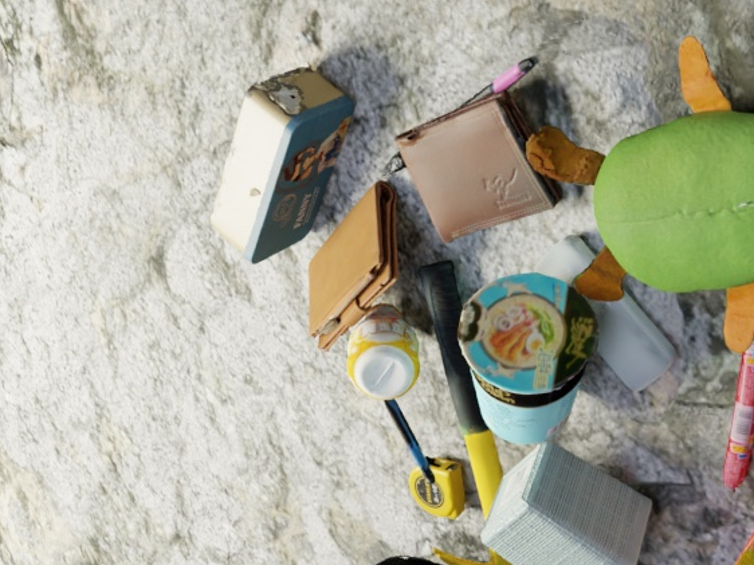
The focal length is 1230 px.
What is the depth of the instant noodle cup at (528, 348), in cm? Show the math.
Endpoints: (528, 273), (528, 445)
Physical size: about 14.0 cm
Apparent size = 445 - 273 = 172 px
Distance = focal length * physical size / apparent size = 1230 * 14.0 / 172 = 100.1 cm
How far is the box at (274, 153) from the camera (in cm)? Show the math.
Endpoints: (316, 70), (246, 261)
Physical size: about 18.0 cm
Apparent size = sqrt((316 - 246)^2 + (261 - 70)^2) = 203 px
Distance = focal length * physical size / apparent size = 1230 * 18.0 / 203 = 109.1 cm
